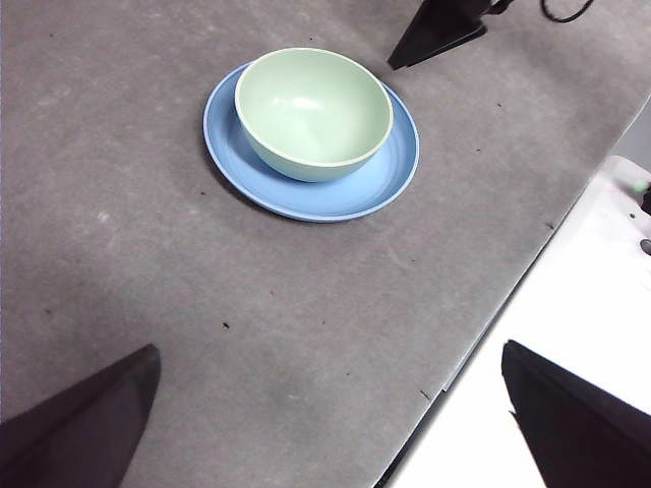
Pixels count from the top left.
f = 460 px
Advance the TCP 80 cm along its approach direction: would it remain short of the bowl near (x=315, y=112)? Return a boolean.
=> false
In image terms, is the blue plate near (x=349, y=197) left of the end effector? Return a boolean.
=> false
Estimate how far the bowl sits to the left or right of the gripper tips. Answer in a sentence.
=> Seen from the wrist camera, the bowl is offset from the fingertips by 1.9 cm left.
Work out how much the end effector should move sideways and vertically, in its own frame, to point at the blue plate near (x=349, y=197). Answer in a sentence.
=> The sideways and vertical offset from the gripper's axis to the blue plate near (x=349, y=197) is 1.4 cm right and 3.5 cm down.
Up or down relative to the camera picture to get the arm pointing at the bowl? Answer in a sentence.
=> In the gripper's camera frame, the direction toward the bowl is up.
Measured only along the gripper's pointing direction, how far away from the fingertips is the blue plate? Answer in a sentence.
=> The along-axis distance from the fingertips to the blue plate works out to 30.1 cm.
